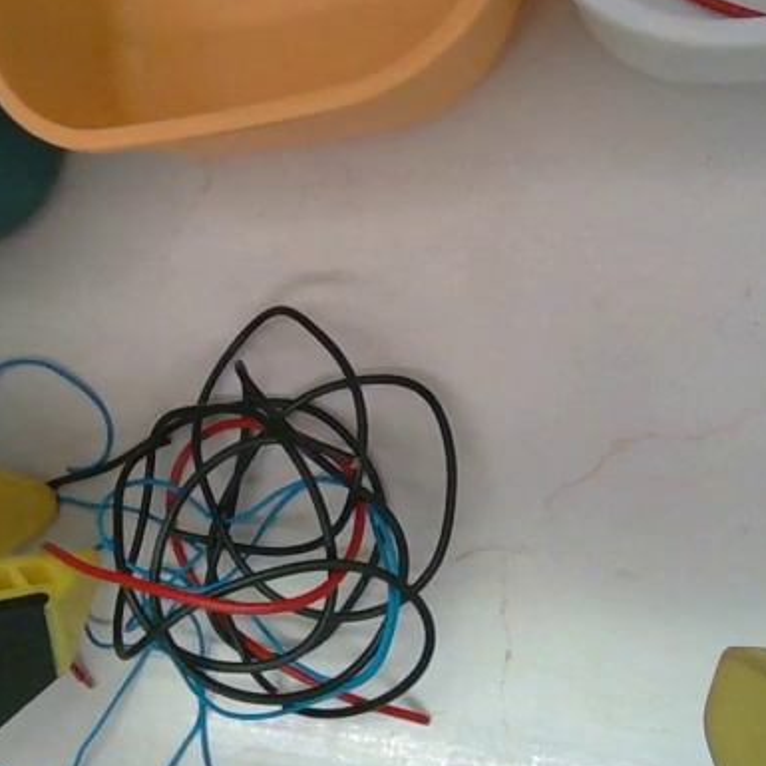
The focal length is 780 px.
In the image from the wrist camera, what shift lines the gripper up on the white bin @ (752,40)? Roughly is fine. 91mm right / 68mm up
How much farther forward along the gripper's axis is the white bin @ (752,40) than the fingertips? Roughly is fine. 113mm
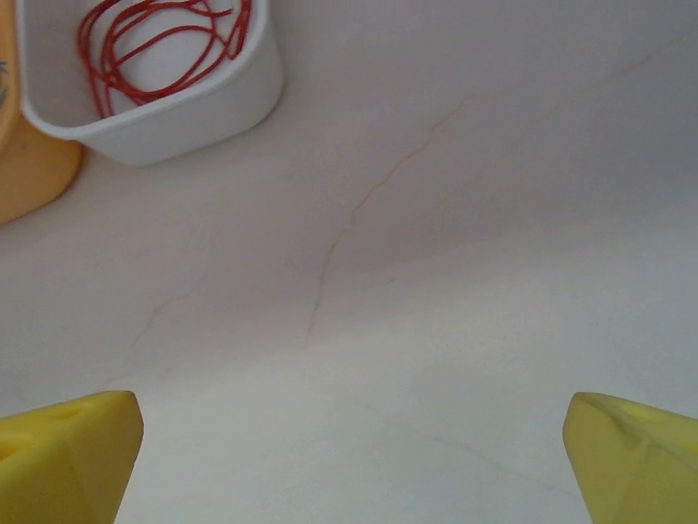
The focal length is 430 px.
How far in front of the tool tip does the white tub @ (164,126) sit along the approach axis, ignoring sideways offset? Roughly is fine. 197mm
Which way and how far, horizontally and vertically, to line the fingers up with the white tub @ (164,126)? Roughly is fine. 114mm left / 30mm up
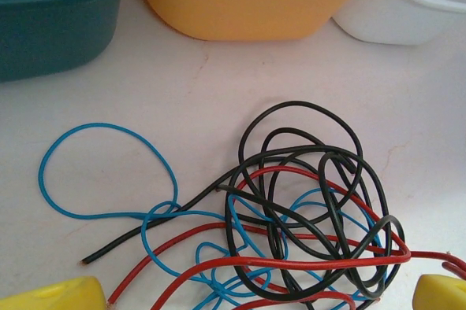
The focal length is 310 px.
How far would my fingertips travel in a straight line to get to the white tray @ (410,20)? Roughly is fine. 262mm
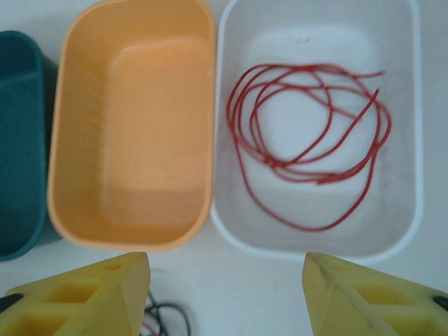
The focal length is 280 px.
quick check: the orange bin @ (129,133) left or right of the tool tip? left
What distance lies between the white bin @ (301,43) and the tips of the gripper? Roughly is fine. 274mm
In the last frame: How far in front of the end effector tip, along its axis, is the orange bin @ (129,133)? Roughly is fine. 234mm
